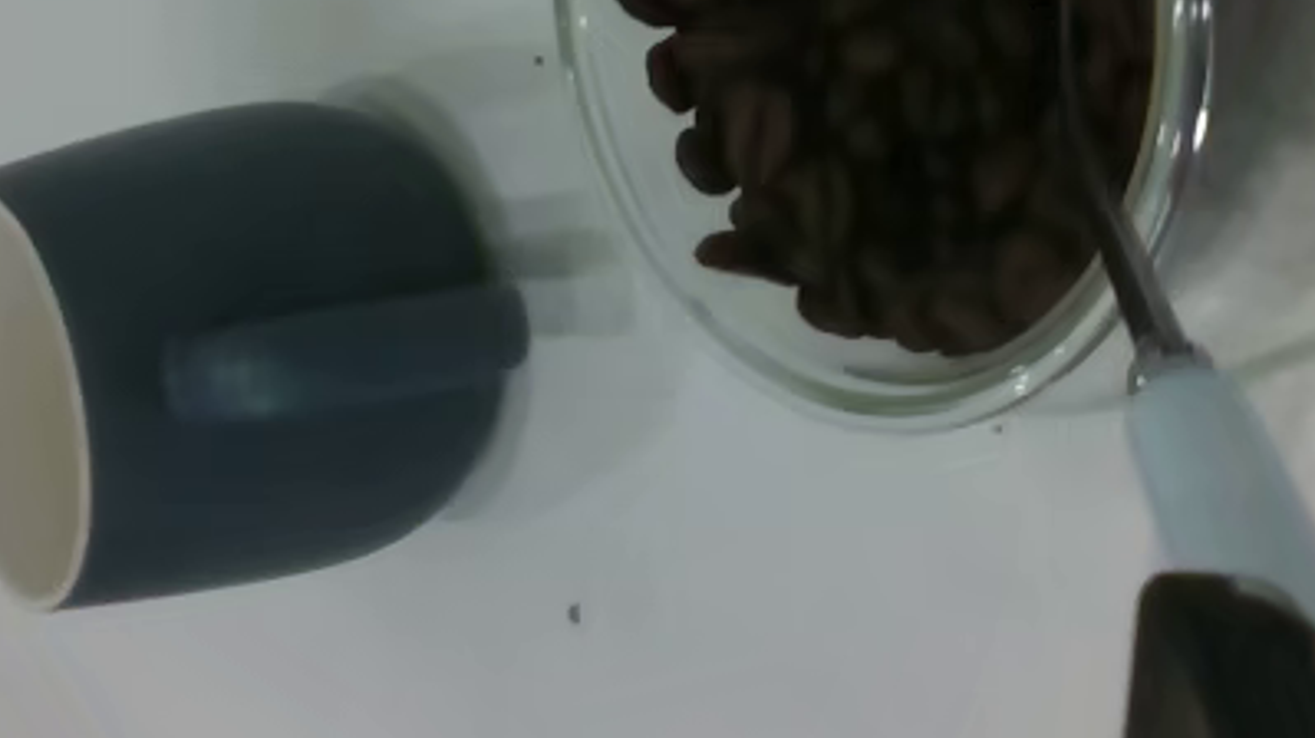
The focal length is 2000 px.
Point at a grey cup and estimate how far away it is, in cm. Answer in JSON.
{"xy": [232, 390], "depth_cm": 32.6}
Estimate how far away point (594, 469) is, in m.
0.370
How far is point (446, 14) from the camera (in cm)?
38.6
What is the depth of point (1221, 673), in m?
0.109
